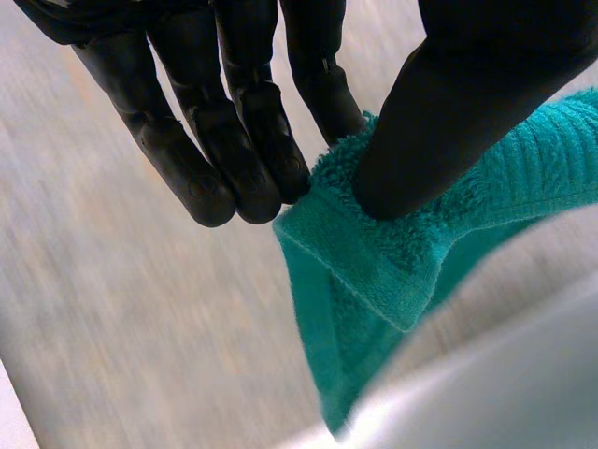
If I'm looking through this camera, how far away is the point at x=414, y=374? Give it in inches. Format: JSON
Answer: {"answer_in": 22.2}
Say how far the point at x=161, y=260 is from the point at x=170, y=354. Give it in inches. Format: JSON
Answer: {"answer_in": 5.0}
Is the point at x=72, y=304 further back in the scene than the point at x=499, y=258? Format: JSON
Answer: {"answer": false}
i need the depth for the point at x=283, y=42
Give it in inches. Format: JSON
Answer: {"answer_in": 22.1}
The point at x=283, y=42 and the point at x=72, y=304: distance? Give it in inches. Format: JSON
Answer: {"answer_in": 18.8}
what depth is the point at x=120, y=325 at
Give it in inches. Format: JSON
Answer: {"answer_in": 19.0}
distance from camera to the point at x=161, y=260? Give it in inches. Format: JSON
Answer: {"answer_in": 19.5}
